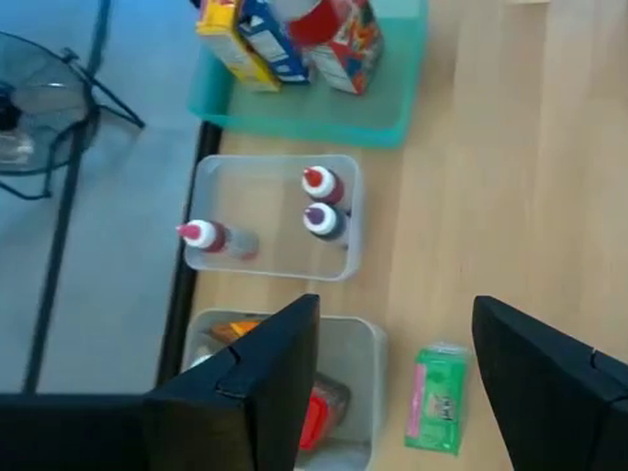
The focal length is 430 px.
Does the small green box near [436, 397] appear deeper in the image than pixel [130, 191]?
no
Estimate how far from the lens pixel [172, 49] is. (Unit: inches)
69 inches
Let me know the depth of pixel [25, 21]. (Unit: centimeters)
209 centimeters
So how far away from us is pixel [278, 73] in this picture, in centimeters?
51 centimeters
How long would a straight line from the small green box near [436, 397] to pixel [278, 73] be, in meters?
0.39 meters
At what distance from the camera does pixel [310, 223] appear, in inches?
15 inches
